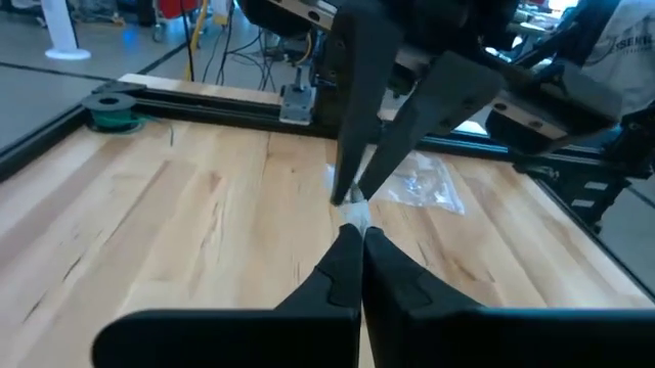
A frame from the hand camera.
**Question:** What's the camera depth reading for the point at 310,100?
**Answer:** around 62.4 centimeters

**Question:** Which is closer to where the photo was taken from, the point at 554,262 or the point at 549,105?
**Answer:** the point at 549,105

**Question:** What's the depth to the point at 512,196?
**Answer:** around 51.8 centimeters

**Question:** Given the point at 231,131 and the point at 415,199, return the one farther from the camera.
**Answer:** the point at 231,131

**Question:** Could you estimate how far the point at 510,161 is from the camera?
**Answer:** around 61.6 centimeters

